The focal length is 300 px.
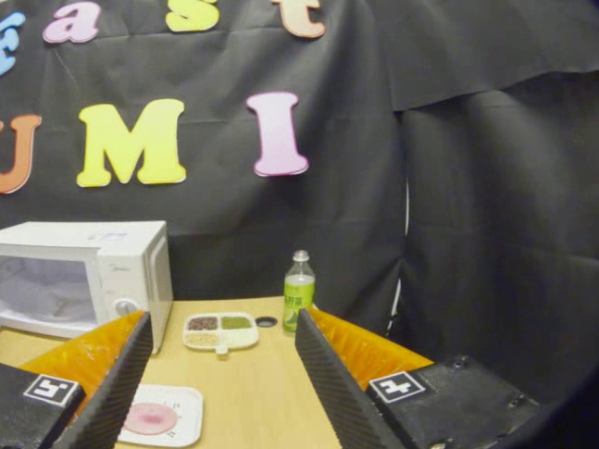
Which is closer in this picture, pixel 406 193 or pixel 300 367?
pixel 300 367

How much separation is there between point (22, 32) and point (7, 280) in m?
1.079

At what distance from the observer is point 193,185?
2.886 feet

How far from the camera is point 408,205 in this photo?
1.079 meters

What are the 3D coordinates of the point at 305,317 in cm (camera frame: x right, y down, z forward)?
(0.5, 5.3, 14.5)

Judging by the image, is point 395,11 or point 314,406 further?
point 395,11

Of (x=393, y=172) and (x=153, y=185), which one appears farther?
(x=393, y=172)

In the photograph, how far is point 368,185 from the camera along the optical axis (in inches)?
41.15

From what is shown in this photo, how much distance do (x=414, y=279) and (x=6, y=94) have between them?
1696 millimetres

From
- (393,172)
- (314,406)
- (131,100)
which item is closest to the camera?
(314,406)

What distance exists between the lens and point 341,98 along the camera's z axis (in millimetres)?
984

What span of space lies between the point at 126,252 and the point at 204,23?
945 mm

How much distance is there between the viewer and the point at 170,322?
0.644 meters

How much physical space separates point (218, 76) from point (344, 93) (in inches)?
18.03

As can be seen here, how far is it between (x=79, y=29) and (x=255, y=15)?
0.680 m

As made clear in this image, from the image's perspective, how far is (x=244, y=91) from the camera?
882 mm

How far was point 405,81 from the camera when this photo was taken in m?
0.914

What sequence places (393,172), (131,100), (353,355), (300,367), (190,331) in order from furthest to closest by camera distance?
(393,172)
(131,100)
(190,331)
(300,367)
(353,355)

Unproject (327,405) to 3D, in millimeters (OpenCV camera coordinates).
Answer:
(18, 82, 100)

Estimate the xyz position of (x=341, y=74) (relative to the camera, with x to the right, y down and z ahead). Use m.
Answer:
(0.190, -0.602, 0.961)

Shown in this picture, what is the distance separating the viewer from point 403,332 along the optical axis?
1096mm

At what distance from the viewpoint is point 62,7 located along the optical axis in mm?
561

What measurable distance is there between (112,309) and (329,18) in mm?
1297
